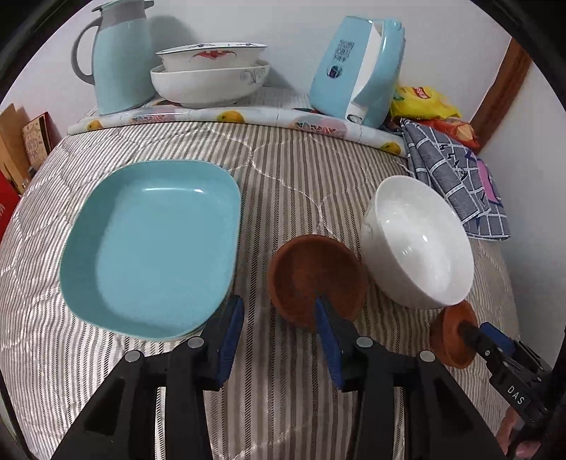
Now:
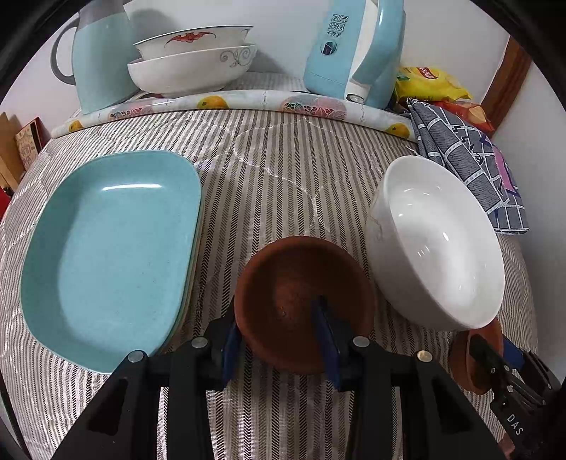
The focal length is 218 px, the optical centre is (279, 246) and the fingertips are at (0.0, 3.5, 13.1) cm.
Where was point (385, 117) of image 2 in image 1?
[379, 136]
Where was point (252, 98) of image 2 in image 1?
[266, 116]
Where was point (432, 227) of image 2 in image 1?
[414, 232]
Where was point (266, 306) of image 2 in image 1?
[286, 288]
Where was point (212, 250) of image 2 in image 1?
[241, 245]
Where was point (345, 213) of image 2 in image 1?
[344, 219]
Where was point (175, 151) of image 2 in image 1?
[202, 159]
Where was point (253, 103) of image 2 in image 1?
[267, 120]
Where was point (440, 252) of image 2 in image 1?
[421, 251]
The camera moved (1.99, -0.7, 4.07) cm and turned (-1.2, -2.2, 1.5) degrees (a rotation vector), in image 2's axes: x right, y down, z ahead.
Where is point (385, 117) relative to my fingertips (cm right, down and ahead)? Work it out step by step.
Match in image 1: (379, 136)
Lens distortion: too large to triangulate
Depth by eye ≈ 22.7 cm
Right of the camera ≈ 14.0 cm
Down from the camera ≈ -17.0 cm
Offset = (right, down, depth) − fingertips = (14.0, -17.0, 22.7) − (0.0, 3.5, 13.1) = (14.0, -20.5, 9.6) cm
Between the fingers? no
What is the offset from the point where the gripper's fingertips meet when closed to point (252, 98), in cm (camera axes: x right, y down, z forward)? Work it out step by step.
Match in image 1: (266, 116)
Lens distortion: too large to triangulate
Depth by eye ≈ 21.4 cm
Right of the camera ≈ -3.3 cm
Down from the camera ≈ -17.5 cm
Offset = (right, down, depth) − fingertips = (-3.3, -17.5, 21.4) − (0.0, 3.5, 13.1) = (-3.3, -21.0, 8.3) cm
Between the fingers? no
